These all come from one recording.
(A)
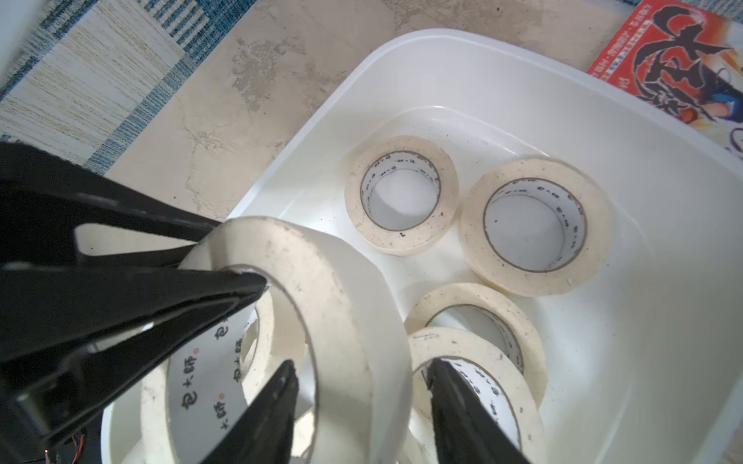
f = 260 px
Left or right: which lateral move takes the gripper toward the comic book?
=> right
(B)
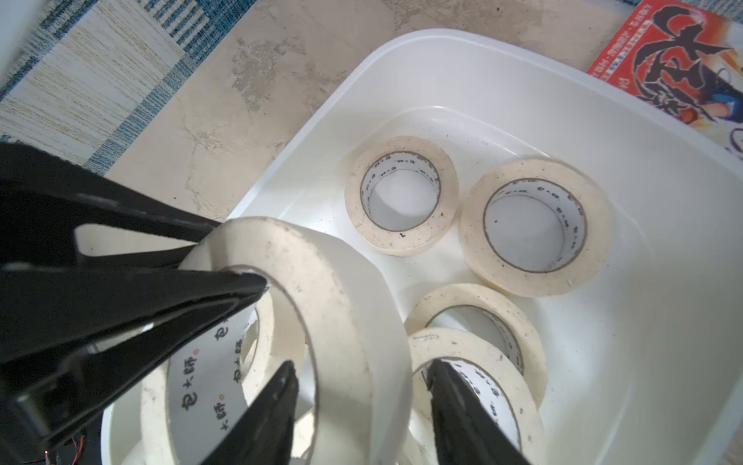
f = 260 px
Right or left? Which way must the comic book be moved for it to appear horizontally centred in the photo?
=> left
